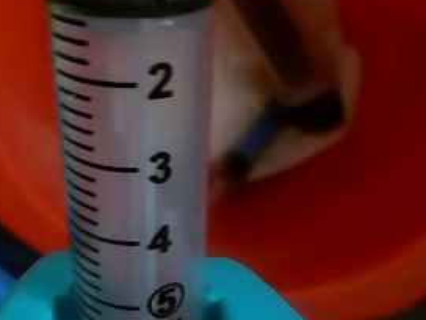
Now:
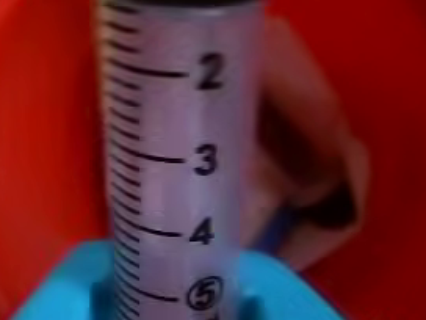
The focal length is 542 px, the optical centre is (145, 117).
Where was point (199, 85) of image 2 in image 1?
moved
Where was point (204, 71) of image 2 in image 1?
moved
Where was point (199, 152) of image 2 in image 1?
moved
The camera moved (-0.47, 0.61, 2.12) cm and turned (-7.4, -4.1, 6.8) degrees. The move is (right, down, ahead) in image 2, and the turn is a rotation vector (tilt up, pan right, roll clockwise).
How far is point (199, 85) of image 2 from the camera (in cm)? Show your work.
Match in image 1: it moved, so can't triangulate
Depth ≈ 8.9 cm
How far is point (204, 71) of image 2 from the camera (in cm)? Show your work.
Match in image 1: it moved, so can't triangulate
Depth ≈ 8.8 cm
